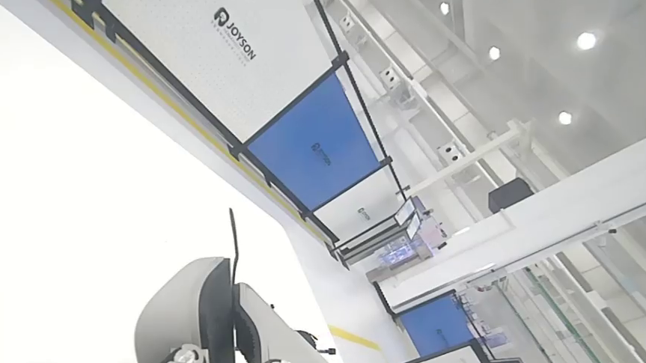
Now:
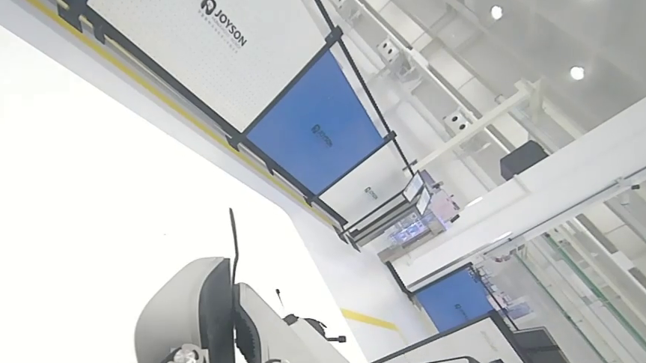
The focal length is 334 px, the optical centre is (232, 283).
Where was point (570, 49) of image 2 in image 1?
[559, 95]
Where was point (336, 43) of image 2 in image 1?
[341, 67]
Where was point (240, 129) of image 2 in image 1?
[242, 139]
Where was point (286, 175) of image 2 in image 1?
[283, 189]
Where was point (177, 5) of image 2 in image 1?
[190, 13]
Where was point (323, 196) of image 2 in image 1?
[317, 212]
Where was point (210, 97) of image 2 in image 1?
[215, 106]
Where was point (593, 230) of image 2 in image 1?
[570, 268]
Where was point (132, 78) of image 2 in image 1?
[139, 79]
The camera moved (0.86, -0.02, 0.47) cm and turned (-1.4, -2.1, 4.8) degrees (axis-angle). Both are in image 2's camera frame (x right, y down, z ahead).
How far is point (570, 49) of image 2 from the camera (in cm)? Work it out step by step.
In image 1: (559, 95)
Lens distortion: too large to triangulate
Depth by eye: about 366.4 cm
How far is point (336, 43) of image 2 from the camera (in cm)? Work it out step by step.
In image 1: (341, 67)
Lens distortion: small
Corrected for the turn = (341, 67) rotated by (1.4, 2.1, -4.8) degrees = (337, 43)
Shift in x = 337 - 336 = 1 px, too small to triangulate
Depth by eye: about 231.9 cm
